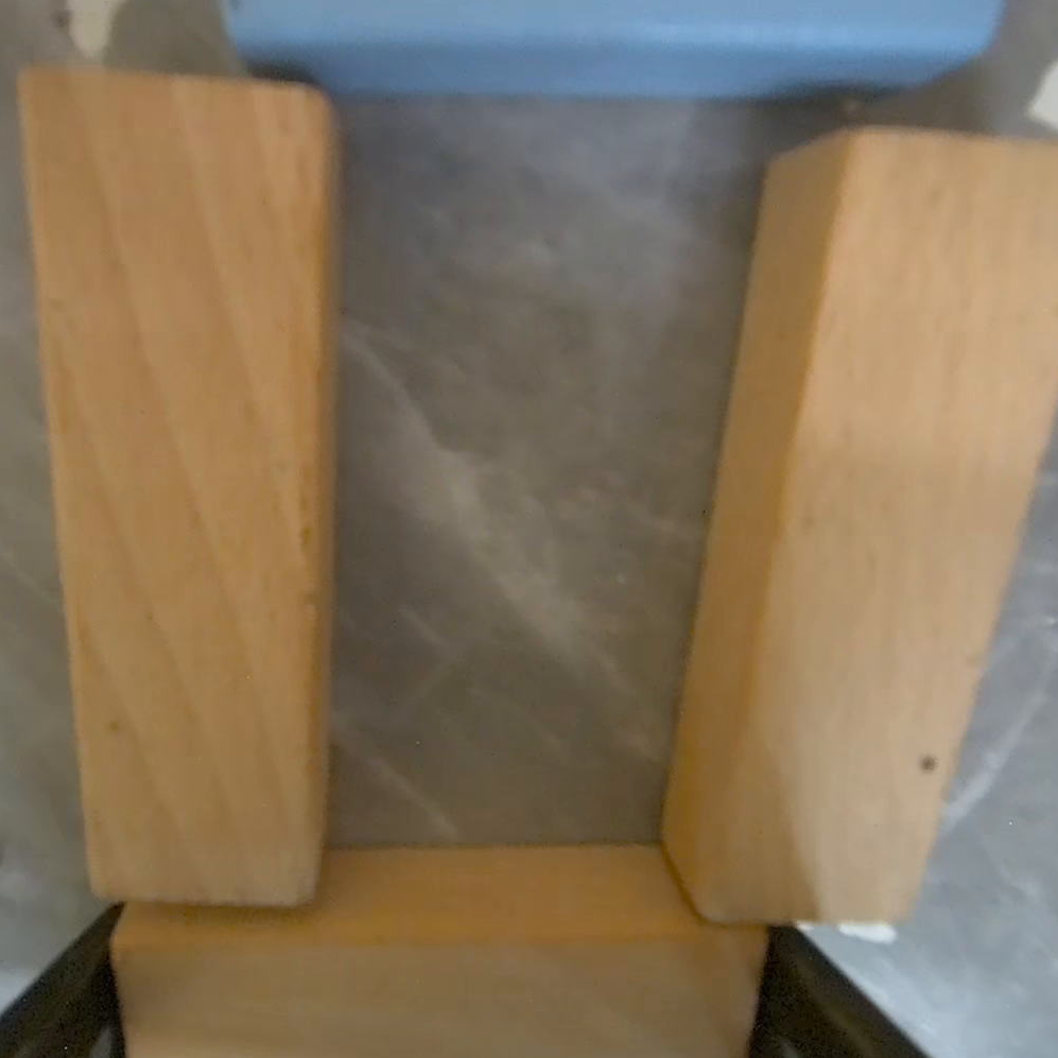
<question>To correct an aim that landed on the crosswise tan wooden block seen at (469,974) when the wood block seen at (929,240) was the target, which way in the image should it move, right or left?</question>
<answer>right</answer>
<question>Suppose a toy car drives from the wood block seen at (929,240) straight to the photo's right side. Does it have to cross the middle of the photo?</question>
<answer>no</answer>
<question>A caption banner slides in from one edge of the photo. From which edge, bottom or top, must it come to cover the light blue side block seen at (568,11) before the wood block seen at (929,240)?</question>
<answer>top</answer>
